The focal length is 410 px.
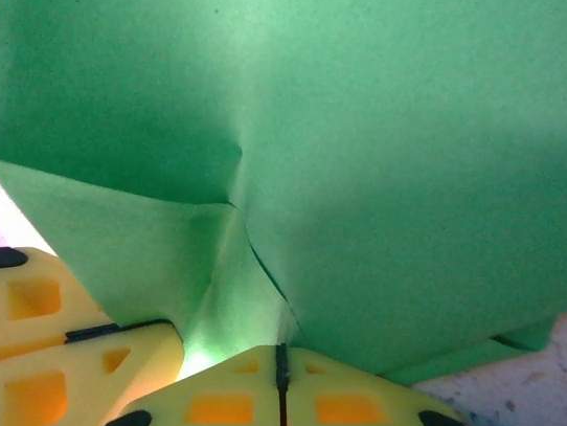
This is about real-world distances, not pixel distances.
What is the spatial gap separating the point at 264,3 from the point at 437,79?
3.4 cm

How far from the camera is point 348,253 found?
70 millimetres

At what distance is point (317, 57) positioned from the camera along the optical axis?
0.214ft

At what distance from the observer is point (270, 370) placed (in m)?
0.077

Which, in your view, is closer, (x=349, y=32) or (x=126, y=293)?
(x=349, y=32)

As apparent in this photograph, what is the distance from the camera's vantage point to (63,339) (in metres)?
0.082

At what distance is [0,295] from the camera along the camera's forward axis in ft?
0.278

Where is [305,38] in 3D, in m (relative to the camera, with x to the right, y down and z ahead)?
(0.004, -0.028, 0.066)

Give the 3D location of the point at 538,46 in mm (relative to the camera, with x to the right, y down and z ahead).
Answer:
(28, -18, 44)

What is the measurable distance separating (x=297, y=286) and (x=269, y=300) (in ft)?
0.036

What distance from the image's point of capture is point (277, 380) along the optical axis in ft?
0.237

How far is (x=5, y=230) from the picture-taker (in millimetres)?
363

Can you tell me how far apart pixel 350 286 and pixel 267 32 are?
0.046 metres

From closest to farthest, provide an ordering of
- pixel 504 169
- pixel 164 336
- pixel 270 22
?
pixel 504 169
pixel 270 22
pixel 164 336

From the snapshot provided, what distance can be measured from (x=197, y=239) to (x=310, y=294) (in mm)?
30

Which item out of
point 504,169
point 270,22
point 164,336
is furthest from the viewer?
point 164,336

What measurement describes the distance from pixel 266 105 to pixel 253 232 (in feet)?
0.088

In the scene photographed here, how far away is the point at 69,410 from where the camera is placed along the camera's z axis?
0.232 feet

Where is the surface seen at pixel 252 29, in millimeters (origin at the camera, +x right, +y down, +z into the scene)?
(-5, -32, 72)

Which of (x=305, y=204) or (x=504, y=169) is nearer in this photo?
(x=504, y=169)

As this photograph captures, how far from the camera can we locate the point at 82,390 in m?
0.074

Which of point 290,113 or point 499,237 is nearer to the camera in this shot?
point 499,237
